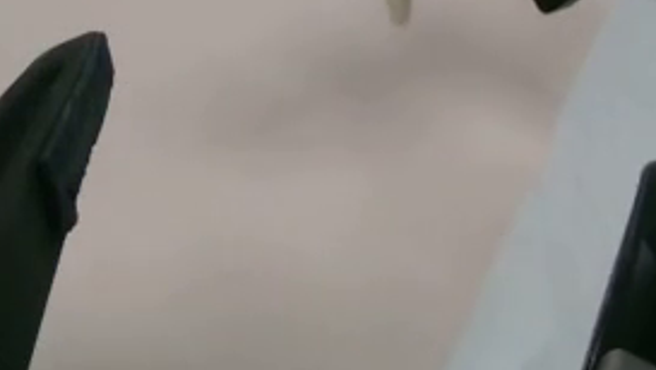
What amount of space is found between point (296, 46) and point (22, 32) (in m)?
0.208

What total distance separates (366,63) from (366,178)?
12.9 centimetres

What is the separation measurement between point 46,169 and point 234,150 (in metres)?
0.440

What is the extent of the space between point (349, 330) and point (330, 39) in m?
0.273

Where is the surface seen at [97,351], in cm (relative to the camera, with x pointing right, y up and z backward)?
(-12.3, -8.8, -42.8)

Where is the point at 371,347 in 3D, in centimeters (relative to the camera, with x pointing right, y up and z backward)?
(2.5, -9.6, -47.4)

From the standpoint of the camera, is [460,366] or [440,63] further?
[440,63]

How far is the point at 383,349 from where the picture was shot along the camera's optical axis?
0.475 metres

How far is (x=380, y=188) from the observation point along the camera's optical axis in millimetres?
555

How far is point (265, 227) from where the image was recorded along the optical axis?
1.668 ft

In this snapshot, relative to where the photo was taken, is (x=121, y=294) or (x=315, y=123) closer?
(x=121, y=294)

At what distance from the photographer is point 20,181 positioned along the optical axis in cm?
9.7

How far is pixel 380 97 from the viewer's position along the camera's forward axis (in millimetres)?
621

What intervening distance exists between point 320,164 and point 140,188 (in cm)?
12.7

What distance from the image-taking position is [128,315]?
0.445 metres

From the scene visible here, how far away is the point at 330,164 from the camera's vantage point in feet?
1.829

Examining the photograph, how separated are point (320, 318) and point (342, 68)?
233mm

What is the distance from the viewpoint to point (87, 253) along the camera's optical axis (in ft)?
1.520

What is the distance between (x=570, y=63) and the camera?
72.8 cm

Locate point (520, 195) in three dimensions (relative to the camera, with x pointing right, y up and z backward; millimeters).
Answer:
(146, -8, -592)
